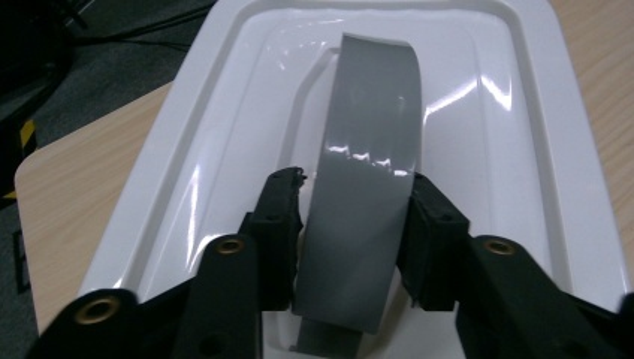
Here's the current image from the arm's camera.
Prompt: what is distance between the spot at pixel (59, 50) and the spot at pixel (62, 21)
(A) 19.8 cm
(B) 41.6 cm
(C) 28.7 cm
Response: A

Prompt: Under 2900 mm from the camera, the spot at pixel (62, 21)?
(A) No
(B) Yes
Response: B

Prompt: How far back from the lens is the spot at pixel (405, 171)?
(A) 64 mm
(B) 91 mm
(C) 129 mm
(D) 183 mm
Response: B

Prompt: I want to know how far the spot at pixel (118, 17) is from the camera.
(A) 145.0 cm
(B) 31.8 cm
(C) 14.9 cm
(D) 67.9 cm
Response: A

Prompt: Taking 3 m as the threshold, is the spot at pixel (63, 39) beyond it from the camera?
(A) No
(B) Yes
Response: A

